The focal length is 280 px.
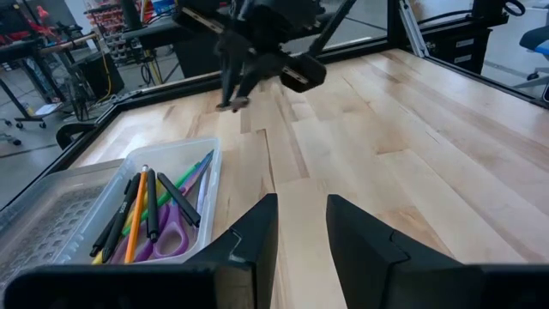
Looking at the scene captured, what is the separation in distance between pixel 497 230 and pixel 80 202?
49.0cm

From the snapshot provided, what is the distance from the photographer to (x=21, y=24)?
3270 mm

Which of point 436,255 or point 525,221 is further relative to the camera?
point 525,221

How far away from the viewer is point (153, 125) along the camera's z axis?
0.58m

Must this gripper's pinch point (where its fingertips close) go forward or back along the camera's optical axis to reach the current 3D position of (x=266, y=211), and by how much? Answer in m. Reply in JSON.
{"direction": "back", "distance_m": 0.022}

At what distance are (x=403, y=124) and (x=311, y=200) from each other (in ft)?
0.66

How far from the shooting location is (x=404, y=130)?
0.39 m

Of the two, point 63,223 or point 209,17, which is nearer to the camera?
point 209,17

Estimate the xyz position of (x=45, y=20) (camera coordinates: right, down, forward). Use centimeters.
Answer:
(-294.6, -173.9, 349.0)

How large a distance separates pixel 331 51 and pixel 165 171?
51.6 centimetres

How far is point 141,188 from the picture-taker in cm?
34.0

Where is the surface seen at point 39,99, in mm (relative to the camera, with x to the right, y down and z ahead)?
(-3165, -764, 3664)

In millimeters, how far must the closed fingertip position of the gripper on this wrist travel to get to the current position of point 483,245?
201

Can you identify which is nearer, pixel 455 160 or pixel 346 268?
pixel 346 268

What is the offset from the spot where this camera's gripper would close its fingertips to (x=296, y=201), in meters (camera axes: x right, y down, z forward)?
(0.011, 0.030, 0.201)

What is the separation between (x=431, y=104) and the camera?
1.437 ft

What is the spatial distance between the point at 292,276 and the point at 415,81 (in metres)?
0.45

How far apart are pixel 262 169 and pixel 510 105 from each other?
1.195 ft

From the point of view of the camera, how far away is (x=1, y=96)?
3.65m

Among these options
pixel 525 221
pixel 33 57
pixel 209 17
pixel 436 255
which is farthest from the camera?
pixel 33 57

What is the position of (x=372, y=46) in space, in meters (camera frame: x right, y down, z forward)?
(0.244, -0.282, 0.705)

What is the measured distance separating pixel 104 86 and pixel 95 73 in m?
0.17

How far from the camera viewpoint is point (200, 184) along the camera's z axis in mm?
375

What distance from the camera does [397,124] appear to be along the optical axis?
0.41 metres

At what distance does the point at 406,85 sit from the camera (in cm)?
51.3

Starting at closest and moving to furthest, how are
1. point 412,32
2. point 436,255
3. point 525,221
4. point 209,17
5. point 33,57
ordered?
point 436,255 < point 525,221 < point 209,17 < point 412,32 < point 33,57

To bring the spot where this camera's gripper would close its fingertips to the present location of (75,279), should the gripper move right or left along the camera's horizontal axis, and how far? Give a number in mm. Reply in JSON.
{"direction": "left", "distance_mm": 36}
